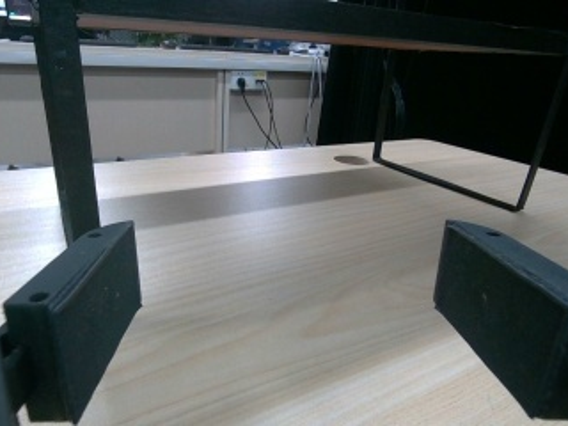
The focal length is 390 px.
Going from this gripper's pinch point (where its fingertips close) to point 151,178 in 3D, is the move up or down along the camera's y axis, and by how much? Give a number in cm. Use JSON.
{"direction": "up", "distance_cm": 4.3}

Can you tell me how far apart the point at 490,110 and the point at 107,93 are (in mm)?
1233

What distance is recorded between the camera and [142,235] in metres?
0.267

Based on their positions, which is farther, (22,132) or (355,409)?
(22,132)

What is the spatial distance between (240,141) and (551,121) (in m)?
1.425

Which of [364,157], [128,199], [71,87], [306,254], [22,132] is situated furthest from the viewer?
[22,132]

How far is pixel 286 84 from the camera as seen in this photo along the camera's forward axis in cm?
166.9

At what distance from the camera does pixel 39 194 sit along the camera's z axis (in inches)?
12.79

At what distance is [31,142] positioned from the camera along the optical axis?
1.251 m

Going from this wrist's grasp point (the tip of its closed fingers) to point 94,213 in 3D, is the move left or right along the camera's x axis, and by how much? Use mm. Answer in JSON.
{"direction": "left", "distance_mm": 87}

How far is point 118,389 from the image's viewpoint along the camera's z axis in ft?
0.476

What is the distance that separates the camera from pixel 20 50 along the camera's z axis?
3.684ft

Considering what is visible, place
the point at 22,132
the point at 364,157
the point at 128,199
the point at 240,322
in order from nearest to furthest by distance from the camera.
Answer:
the point at 240,322 < the point at 128,199 < the point at 364,157 < the point at 22,132

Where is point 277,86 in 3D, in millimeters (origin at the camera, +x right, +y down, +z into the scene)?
(-28, -541, 1648)

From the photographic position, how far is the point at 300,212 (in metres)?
0.323

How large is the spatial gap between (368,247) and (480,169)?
28.4 cm

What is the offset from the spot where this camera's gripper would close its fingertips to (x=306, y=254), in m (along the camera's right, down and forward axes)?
(0.013, 0.020, 0.143)

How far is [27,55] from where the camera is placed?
1138 mm

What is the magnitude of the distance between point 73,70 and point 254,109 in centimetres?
155.4

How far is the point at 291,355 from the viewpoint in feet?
0.558

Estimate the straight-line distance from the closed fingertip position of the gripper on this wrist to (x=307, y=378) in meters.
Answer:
0.075

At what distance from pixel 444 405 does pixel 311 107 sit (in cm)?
171.3

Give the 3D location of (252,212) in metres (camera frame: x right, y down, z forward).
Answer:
(-0.026, -0.001, 0.317)

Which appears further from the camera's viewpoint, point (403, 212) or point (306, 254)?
point (403, 212)

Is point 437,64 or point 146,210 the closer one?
point 146,210

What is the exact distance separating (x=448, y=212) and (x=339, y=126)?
130.1 centimetres

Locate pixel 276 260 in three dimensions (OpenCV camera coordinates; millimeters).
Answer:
(-5, 30, 247)
